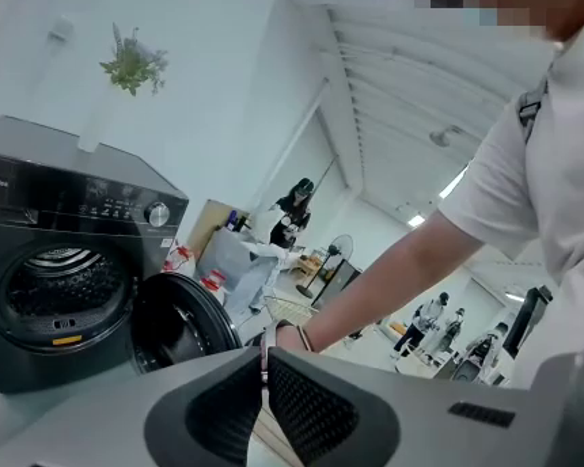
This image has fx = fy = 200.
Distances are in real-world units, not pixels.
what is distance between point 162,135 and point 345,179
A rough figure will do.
~4.3 meters
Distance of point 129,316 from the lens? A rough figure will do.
~0.6 meters
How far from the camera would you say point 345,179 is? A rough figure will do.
~4.8 meters
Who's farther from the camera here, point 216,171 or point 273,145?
point 273,145
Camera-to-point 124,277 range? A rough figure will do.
~0.5 meters
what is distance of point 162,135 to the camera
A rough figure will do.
~1.0 meters
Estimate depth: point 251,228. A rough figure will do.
~2.0 meters
